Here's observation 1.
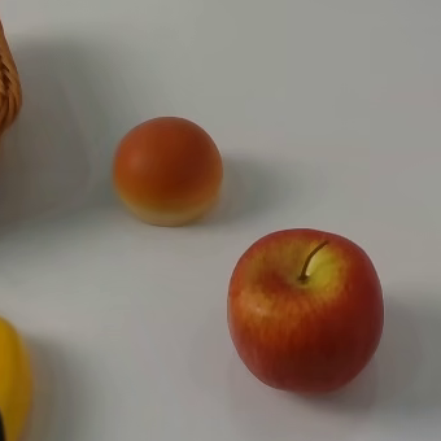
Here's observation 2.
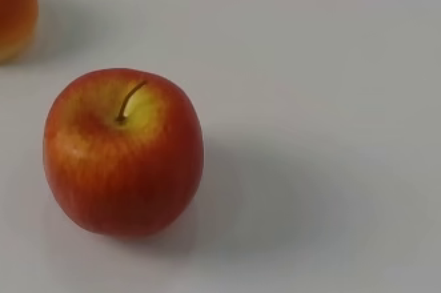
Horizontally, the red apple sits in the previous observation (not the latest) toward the right.
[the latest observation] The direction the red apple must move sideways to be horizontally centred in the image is right.
